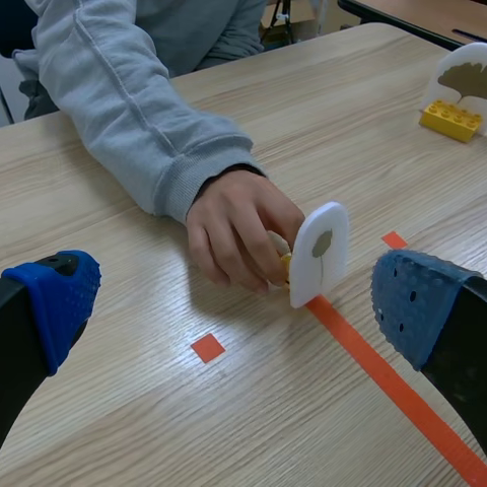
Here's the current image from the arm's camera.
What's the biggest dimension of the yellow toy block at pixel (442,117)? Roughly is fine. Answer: Approximately 6 centimeters.
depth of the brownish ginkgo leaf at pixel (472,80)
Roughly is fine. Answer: Approximately 48 centimeters.
